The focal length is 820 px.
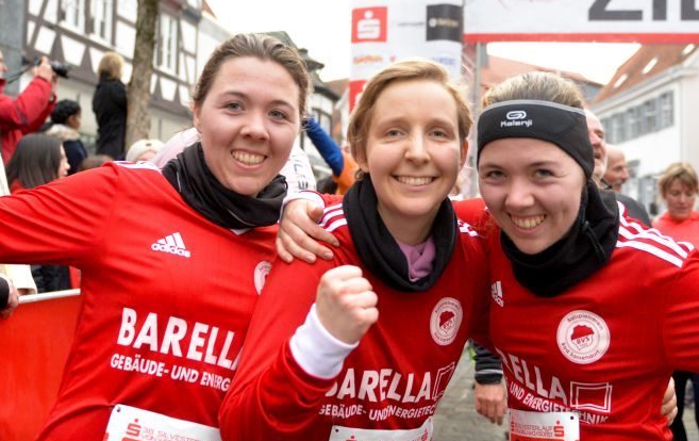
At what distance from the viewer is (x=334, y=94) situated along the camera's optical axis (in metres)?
52.8

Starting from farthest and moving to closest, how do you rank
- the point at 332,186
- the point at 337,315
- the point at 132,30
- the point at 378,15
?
the point at 132,30
the point at 378,15
the point at 332,186
the point at 337,315

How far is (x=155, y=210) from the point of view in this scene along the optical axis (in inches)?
82.5

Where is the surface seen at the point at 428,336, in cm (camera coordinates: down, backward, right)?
(30, -209, 20)

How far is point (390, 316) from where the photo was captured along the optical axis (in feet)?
6.72

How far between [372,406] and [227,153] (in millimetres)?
735

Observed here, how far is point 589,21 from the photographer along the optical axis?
369 inches

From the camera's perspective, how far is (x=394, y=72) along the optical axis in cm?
210

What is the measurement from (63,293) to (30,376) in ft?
1.28

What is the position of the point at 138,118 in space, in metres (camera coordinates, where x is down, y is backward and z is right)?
(-0.97, -8.05, -2.01)

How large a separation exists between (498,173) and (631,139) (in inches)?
1763

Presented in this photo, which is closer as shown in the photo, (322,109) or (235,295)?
(235,295)

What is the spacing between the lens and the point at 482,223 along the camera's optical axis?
240 cm

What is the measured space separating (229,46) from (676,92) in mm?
40035

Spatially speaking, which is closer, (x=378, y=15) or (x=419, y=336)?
(x=419, y=336)

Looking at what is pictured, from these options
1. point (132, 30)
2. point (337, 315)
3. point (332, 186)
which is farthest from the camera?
point (132, 30)

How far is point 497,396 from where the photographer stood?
7.74 ft

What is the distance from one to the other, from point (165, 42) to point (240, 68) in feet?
77.4

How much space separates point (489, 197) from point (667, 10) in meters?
8.24

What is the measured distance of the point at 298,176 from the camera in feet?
10.6

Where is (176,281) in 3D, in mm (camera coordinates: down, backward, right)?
(148, -2008, -417)

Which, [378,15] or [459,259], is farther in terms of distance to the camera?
[378,15]

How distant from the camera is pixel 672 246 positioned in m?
2.07
